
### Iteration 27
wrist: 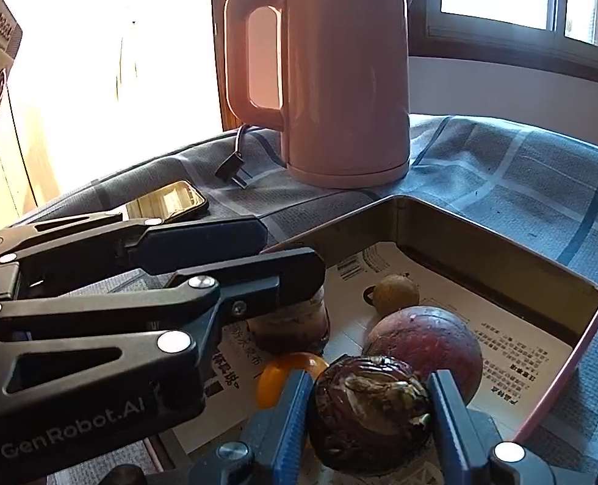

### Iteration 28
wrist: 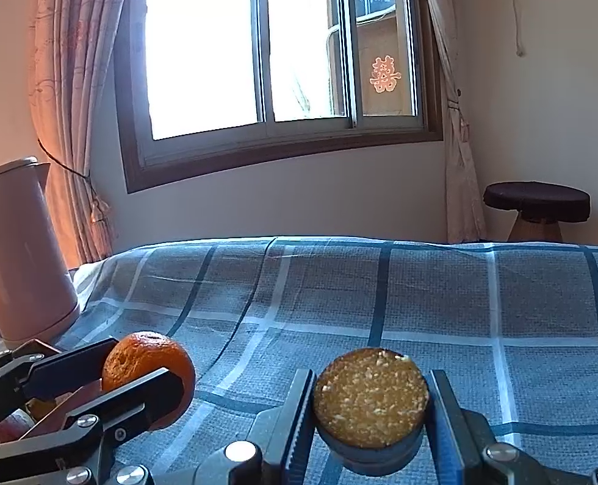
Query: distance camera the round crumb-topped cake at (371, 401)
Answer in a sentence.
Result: The round crumb-topped cake at (371, 401) sits about 9.7 centimeters away.
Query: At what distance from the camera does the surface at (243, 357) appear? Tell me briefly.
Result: Maybe 31.1 centimeters.
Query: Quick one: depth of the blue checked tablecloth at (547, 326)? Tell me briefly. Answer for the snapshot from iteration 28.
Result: Somewhere near 26.4 centimeters.
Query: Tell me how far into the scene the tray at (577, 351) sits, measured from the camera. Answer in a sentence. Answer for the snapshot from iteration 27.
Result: The depth is 11.5 centimeters.
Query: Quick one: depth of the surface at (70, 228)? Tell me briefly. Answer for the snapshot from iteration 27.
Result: Roughly 13.3 centimeters from the viewpoint.
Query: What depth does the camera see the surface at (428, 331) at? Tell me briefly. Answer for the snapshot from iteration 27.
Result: Depth: 13.5 centimeters.
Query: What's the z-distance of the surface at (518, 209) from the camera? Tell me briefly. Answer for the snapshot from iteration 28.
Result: Approximately 165.9 centimeters.
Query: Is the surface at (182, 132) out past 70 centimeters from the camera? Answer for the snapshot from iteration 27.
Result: Yes
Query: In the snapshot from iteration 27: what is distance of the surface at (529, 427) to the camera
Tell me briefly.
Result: About 9.6 centimeters from the camera.
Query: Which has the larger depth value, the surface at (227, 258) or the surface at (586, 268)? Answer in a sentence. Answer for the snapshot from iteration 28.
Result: The surface at (227, 258) is the farther one.
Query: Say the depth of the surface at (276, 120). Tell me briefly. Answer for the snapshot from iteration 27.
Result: 38.7 centimeters or so.
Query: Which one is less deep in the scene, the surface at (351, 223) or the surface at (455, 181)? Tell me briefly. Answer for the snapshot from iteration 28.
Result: The surface at (351, 223), I think.
